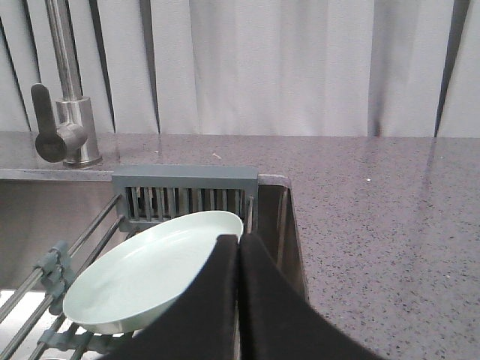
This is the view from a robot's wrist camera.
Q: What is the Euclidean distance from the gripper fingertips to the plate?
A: 29.4 cm
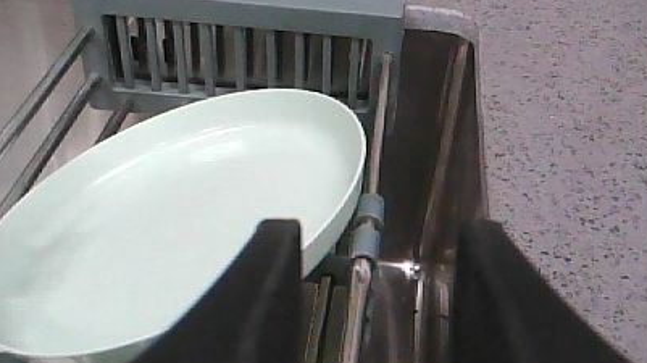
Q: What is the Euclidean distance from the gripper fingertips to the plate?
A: 28.3 cm
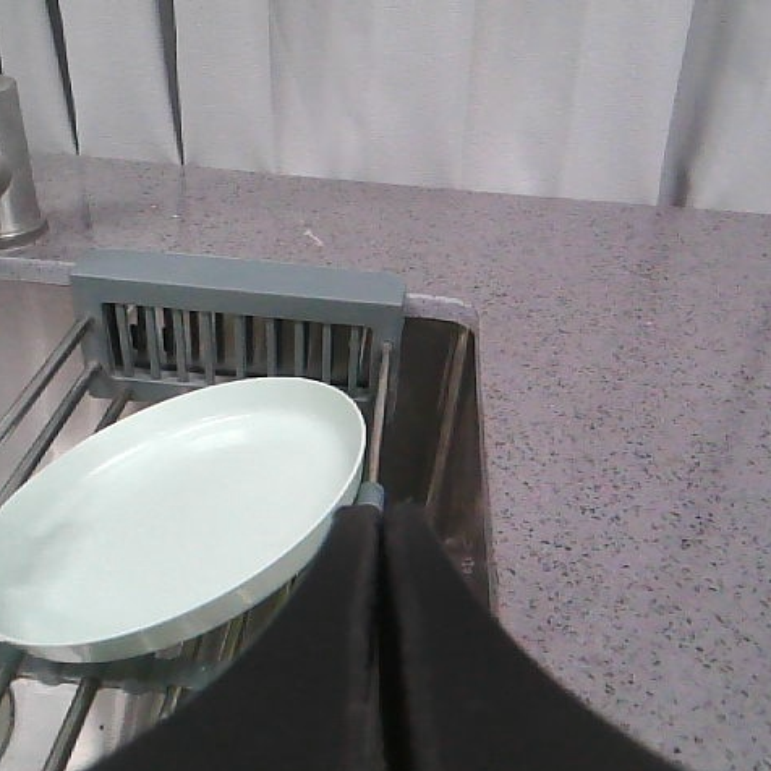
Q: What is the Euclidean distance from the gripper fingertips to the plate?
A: 28.2 cm
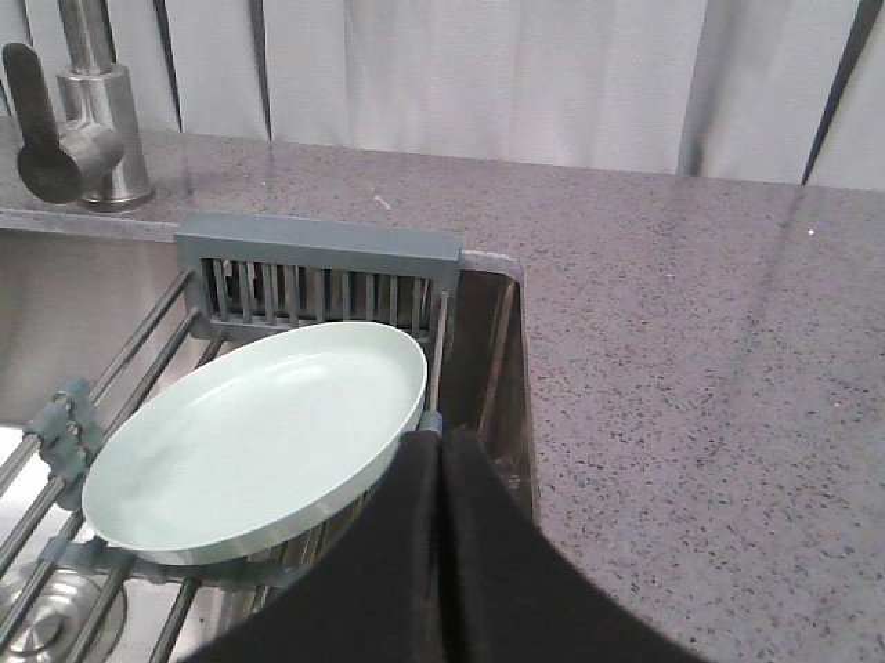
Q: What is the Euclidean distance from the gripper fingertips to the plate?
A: 28.1 cm
